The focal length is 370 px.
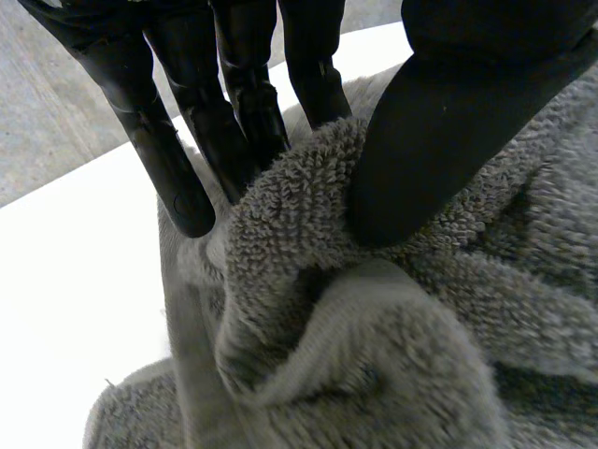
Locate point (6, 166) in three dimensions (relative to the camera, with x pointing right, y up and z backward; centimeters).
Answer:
(-44.2, 9.1, -54.7)

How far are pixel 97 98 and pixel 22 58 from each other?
4.17 inches

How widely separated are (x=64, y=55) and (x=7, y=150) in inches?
6.67

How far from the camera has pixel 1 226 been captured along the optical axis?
19.16 inches

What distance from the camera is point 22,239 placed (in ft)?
1.41

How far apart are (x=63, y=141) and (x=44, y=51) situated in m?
0.13

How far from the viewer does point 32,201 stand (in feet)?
1.76

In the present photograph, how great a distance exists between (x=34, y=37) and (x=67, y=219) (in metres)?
0.31

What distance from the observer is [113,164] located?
0.57 meters

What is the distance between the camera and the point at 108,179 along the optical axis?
520 millimetres

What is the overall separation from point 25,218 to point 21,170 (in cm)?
12.2

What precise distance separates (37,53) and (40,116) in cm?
9.0

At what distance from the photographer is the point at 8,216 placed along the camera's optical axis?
0.51 m

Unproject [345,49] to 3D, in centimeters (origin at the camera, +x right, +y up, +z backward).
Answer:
(8.9, 35.1, -71.9)

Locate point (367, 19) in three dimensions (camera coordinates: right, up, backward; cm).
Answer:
(16.6, 51.0, -89.2)

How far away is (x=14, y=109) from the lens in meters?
0.54

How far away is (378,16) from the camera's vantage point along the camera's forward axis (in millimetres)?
886

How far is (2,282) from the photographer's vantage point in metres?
0.36
